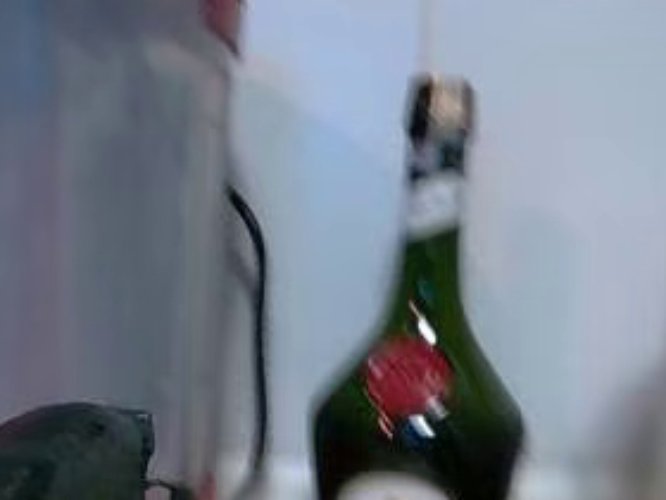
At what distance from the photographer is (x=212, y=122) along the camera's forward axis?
1.403 ft

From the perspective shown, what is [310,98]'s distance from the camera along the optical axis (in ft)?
1.773

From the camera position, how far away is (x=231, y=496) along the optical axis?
0.517 meters

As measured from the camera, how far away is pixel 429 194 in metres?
0.454

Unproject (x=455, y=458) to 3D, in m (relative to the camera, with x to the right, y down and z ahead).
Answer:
(0.054, 0.092, 0.417)

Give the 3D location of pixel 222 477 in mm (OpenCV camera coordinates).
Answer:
(-60, 124, 520)

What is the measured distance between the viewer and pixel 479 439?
42.2cm

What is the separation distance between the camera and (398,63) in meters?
0.539

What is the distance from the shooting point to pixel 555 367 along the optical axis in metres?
0.521

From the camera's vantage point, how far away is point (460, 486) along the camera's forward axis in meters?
0.416

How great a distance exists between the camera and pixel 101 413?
88mm

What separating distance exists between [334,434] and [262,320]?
0.117 m

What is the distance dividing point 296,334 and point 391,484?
0.135 meters

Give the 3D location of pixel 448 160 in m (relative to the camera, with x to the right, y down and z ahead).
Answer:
(0.054, -0.040, 0.453)
